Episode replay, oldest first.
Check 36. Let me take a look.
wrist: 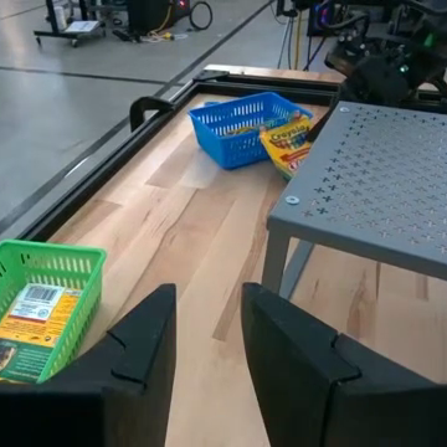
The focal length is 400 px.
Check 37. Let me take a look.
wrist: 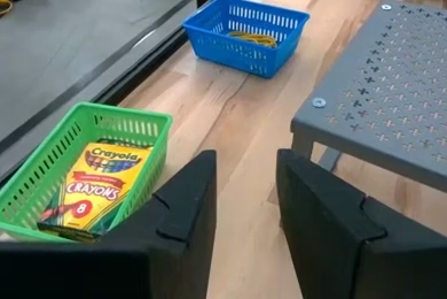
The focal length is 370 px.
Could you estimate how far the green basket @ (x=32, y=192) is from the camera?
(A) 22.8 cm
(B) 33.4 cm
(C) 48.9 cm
B
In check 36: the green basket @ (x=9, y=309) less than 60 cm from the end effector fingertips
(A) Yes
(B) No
A
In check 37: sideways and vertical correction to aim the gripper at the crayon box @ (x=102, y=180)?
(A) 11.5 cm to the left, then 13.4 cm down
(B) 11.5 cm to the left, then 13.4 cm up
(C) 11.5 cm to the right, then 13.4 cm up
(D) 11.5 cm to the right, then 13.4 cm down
A
